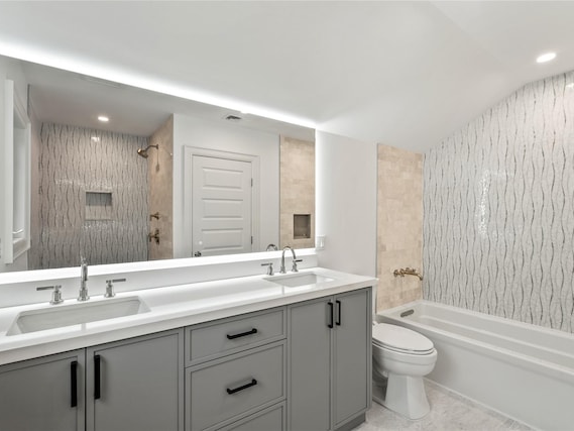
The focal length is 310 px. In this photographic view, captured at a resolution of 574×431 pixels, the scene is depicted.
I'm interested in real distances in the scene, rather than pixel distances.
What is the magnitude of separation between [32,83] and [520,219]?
3.50 m

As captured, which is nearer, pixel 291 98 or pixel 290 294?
pixel 290 294

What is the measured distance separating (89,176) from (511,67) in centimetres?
300

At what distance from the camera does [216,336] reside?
1.38 meters

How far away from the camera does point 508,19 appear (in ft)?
6.03

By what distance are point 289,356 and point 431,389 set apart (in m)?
1.56

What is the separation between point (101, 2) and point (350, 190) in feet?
6.65

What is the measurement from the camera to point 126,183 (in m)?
1.79

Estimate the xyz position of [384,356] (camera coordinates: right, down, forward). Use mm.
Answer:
(675, 978, 2158)

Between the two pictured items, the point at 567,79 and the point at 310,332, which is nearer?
the point at 310,332

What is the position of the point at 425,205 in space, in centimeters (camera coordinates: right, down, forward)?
(145, -11, 329)

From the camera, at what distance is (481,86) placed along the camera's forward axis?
8.35 feet

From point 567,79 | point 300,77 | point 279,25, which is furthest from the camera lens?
point 567,79

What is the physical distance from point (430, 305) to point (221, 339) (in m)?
2.51

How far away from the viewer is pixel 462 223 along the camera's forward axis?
301 centimetres

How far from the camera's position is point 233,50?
1.66 m

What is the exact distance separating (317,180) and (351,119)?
55cm

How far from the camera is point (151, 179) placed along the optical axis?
186cm

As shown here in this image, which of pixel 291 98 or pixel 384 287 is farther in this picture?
pixel 384 287

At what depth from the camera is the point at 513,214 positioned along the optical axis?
8.84 feet

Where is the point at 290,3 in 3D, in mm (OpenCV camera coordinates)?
(13, -1008, 1481)

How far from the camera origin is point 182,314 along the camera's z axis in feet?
4.18

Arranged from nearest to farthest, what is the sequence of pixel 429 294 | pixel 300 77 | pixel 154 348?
pixel 154 348
pixel 300 77
pixel 429 294
